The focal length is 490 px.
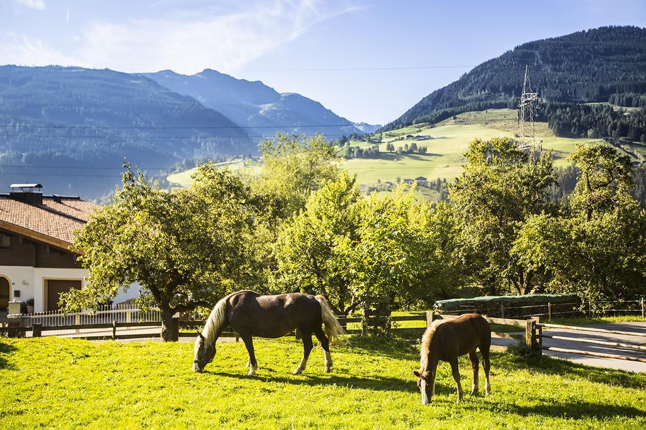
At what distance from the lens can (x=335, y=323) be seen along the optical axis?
12695 millimetres

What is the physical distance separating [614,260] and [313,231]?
882 inches

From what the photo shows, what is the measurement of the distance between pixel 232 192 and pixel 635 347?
22.2 meters

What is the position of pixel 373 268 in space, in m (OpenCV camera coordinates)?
(1.84, 1.93, 17.75)

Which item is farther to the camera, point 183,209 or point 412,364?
point 183,209

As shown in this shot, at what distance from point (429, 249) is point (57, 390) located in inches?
831

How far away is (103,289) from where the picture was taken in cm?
1811

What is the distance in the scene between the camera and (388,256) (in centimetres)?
1759

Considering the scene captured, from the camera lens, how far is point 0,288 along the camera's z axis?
3081 cm

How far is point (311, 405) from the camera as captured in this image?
9898 millimetres

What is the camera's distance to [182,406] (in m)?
10.0

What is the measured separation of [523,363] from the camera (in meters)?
14.3

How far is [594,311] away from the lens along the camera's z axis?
31.4 meters

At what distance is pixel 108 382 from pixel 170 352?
9.82 feet

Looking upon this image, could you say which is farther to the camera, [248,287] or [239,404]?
[248,287]

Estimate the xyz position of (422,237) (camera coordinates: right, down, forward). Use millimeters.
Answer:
(4803, 1076, 23562)

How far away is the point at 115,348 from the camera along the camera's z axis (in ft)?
49.2

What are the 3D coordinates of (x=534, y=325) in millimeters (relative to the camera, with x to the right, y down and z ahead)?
(6233, 3242, 14445)

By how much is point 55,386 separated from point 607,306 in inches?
1254

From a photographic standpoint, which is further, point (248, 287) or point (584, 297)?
point (584, 297)

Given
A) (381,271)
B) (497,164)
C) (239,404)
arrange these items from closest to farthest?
(239,404) < (381,271) < (497,164)

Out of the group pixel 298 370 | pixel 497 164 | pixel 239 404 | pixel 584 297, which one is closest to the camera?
pixel 239 404

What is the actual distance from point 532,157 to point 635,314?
61.5 ft
